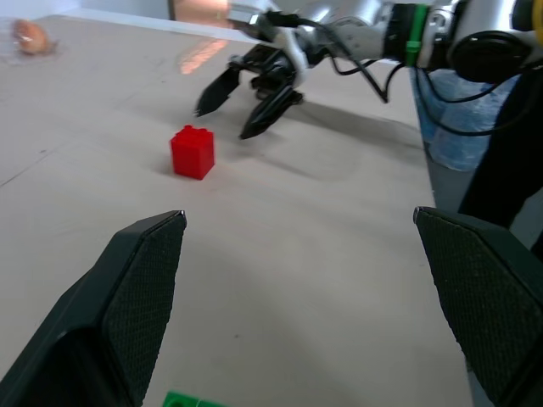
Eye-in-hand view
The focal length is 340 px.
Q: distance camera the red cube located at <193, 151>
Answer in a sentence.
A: The depth of the red cube located at <193, 151> is 305 millimeters.
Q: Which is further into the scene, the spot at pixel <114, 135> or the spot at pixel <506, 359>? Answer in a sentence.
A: Between the spot at pixel <114, 135> and the spot at pixel <506, 359>, the greater distance from the camera belongs to the spot at pixel <114, 135>.
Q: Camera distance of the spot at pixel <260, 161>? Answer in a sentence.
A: Relative to the camera, the spot at pixel <260, 161> sits at a depth of 358 millimeters.
